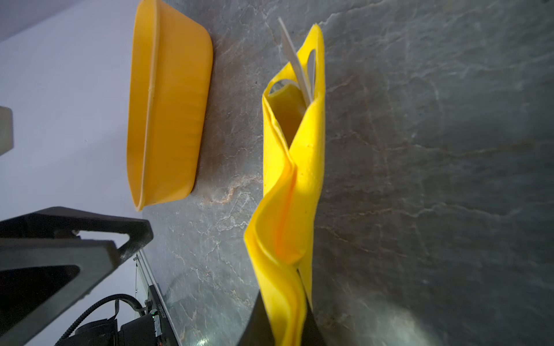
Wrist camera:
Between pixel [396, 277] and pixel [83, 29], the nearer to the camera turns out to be pixel [396, 277].
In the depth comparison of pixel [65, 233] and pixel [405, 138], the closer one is pixel [405, 138].
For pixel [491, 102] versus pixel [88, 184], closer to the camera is pixel [491, 102].
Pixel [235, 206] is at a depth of 203 mm.
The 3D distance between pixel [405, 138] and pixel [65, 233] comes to 223 mm.
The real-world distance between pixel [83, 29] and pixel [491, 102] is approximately 779 mm.
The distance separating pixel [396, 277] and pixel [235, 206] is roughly 149 mm.
